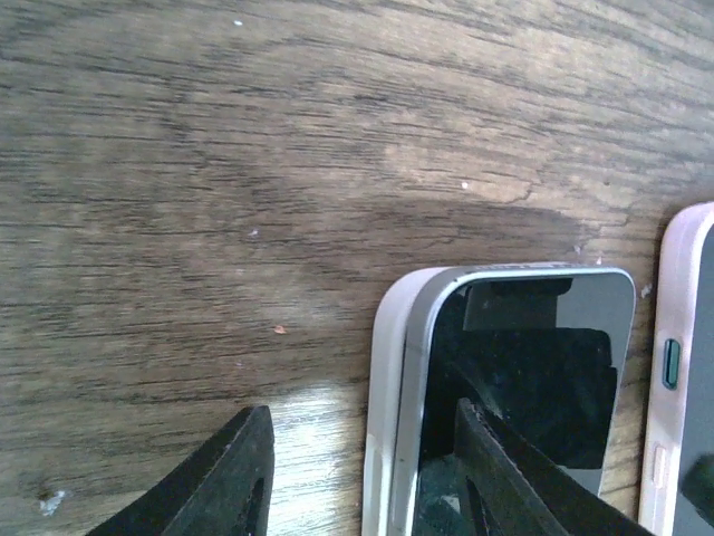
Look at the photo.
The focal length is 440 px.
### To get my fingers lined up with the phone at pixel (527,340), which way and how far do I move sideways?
right 3.8 cm

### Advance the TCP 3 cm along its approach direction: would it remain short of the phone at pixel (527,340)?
no

